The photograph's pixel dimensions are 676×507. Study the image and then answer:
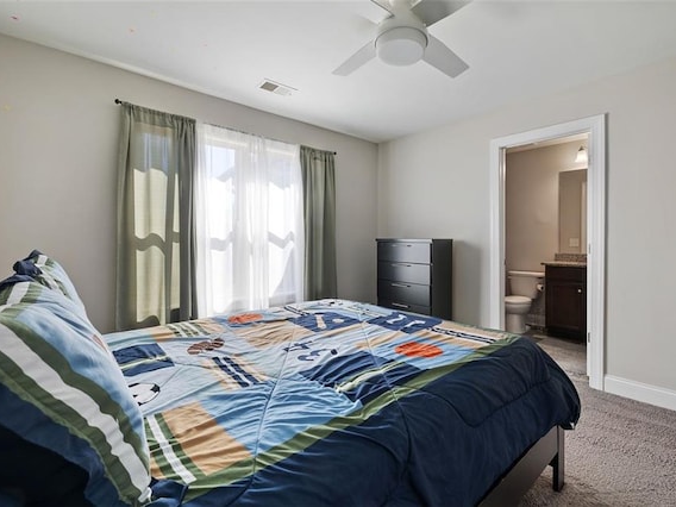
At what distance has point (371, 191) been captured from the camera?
4.59 m

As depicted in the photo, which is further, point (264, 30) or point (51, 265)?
point (264, 30)

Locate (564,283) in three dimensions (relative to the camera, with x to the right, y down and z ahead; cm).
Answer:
(275, 37, 405)

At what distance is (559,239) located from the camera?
4602 millimetres

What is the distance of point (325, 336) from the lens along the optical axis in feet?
5.83

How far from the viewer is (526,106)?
3.21 meters

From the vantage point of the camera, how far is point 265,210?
3.51m

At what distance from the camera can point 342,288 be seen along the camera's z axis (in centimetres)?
430

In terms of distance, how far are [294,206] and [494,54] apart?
2.25m

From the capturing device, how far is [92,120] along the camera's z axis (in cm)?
260

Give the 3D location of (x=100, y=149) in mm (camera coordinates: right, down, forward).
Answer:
(-1770, -779, 2637)

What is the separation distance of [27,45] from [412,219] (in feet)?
12.1

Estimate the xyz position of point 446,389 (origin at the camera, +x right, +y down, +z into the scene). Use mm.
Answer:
(365, 454, 1133)

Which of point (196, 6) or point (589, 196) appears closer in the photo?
point (196, 6)

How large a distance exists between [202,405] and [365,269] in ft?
11.6

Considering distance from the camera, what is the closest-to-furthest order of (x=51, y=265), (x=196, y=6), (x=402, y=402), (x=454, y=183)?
(x=402, y=402) → (x=51, y=265) → (x=196, y=6) → (x=454, y=183)

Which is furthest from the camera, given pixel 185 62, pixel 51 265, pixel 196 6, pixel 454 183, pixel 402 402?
pixel 454 183

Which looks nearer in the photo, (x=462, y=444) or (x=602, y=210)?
(x=462, y=444)

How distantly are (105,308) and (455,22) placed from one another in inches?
123

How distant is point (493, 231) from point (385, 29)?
91.6 inches

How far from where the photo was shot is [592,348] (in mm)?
2801

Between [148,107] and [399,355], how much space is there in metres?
2.76

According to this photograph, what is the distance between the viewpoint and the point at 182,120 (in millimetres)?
2938
